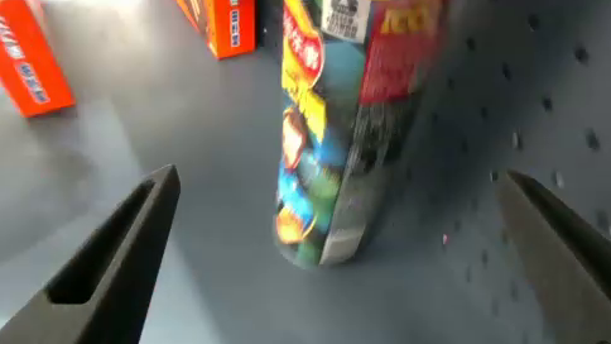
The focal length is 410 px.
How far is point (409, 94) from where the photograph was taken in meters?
0.168

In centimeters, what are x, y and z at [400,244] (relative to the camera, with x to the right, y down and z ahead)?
(6.7, 5.2, 29.1)

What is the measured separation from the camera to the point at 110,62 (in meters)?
0.413

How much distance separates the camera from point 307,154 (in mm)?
195

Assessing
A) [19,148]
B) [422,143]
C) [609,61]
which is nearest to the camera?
[609,61]

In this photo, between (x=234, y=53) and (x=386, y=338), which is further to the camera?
(x=234, y=53)

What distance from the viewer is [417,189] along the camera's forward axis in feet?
0.850

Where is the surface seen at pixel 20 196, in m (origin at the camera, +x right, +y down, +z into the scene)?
(-0.205, 0.018, 0.301)

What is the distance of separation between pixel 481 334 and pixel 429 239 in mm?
63

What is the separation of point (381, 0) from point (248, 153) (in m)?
0.231

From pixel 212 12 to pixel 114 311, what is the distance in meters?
0.330

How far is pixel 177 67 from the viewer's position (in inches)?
16.48

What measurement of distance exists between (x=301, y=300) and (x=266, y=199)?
8.6 centimetres

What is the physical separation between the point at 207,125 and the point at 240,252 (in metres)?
0.131

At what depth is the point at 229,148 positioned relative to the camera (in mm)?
351

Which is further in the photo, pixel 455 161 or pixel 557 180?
pixel 455 161

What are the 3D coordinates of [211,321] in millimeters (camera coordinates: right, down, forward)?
(-58, 93, 254)

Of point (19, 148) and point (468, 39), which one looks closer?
point (468, 39)

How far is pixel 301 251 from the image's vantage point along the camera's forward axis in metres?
0.261

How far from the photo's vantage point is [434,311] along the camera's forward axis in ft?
0.885

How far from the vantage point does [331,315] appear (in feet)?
0.866

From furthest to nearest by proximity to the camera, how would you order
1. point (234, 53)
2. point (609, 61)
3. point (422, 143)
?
point (234, 53) > point (422, 143) > point (609, 61)

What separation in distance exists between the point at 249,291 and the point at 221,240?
0.142ft
